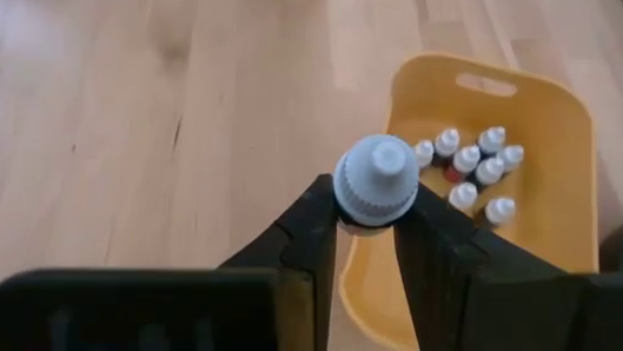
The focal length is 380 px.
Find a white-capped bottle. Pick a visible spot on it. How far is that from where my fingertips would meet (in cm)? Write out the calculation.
Where the fingertips would meet: at (359, 203), depth ≈ 10.9 cm
White-capped bottle: at (492, 138), depth ≈ 29.8 cm
Ahead = object depth - fingertip depth = 29.8 - 10.9 = 18.9 cm
Right of the fingertips ≈ 12.3 cm
Down from the fingertips ≈ -1.8 cm
Straight-line distance = √(ahead² + right² + down²) = √(18.9² + 12.3² + (-1.8)²) = 22.6 cm
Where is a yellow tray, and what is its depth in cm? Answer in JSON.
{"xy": [456, 92], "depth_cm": 31.2}
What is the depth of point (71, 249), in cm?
29.3
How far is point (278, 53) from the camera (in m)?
0.38
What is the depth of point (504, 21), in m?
0.41
